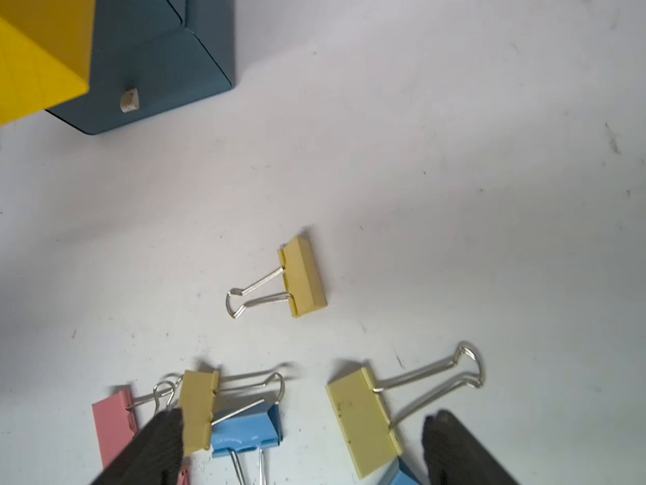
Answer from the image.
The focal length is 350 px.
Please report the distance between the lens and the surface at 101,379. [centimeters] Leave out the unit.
30.0
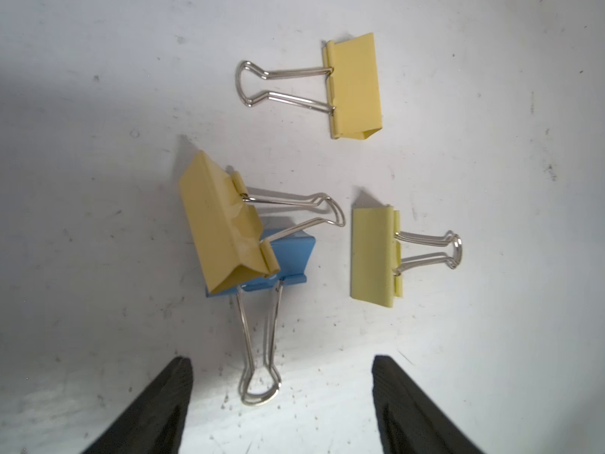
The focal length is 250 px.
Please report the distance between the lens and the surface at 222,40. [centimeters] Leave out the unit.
12.3
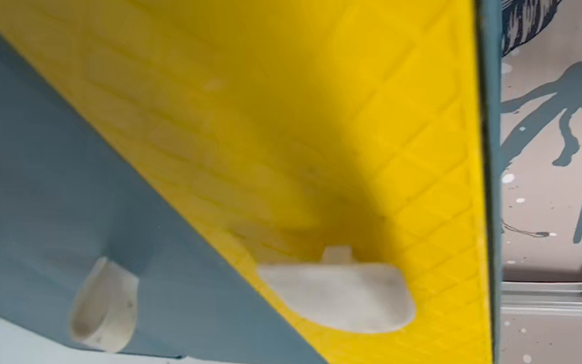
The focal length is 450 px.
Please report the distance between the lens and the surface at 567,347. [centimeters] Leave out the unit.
61.6
